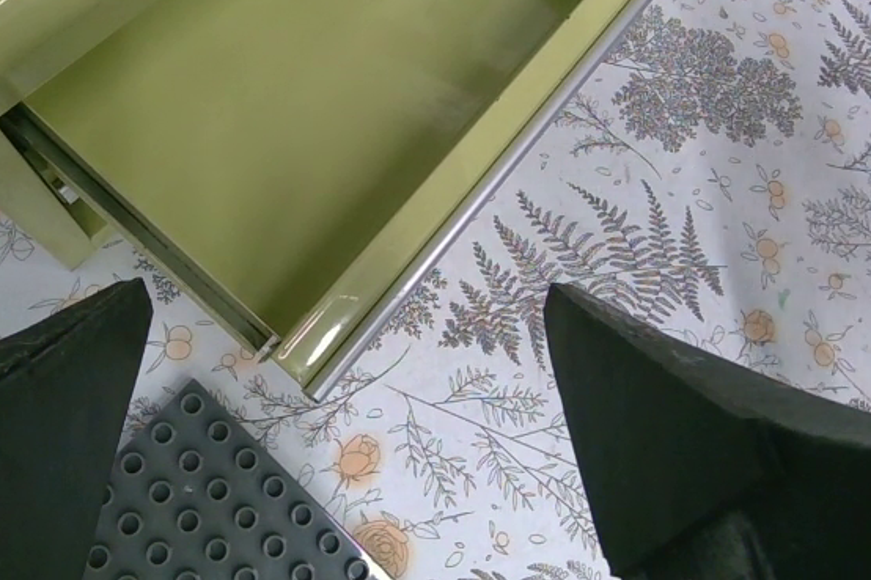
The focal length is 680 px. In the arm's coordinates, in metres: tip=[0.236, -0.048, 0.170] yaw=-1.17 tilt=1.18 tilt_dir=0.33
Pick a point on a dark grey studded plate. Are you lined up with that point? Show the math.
Dark grey studded plate: pixel (209, 516)
Going straight down, the gripper lands at: (328, 314)
Gap right in the image ≈ -0.029 m
Gap up in the image ≈ -0.064 m
Image right, in the arm's axes = (cos(yaw), sin(yaw)) = (cos(-1.17), sin(-1.17)) = (0.390, -0.921)
Image up, in the arm's axes = (-sin(yaw), cos(yaw)) = (0.921, 0.390)
Move = gap right × image right + gap up × image up = -0.029 × (0.390, -0.921) + (-0.064) × (0.921, 0.390) = (-0.070, 0.002) m
Goal = tip + move = (0.236, -0.048) + (-0.070, 0.002) = (0.166, -0.046) m
Distance to move = √((-0.070)² + 0.002²) = 0.070 m
Lined up (within 0.02 m)? 0.070 ≥ 0.02, so no
